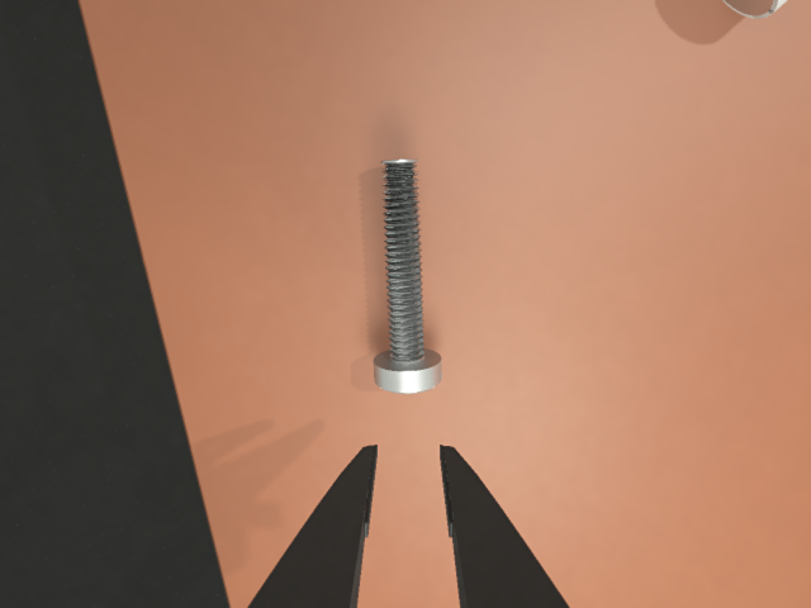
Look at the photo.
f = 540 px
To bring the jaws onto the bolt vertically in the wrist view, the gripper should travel 4 cm up.
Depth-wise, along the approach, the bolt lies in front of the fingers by 7 cm.
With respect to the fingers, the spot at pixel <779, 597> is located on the right.
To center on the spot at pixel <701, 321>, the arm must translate right.
